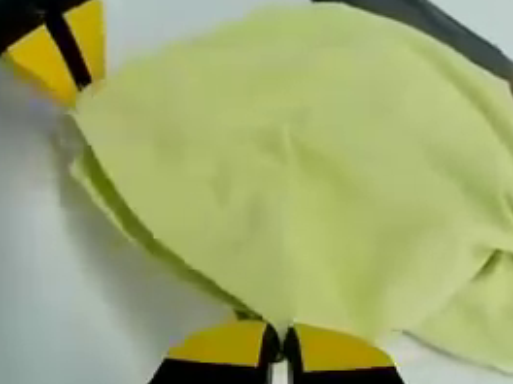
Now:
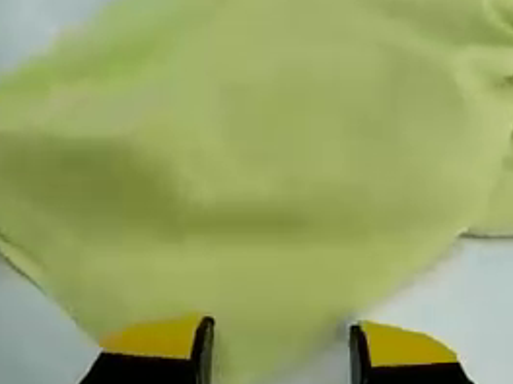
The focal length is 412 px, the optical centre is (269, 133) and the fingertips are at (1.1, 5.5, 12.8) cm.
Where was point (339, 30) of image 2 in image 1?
[387, 145]
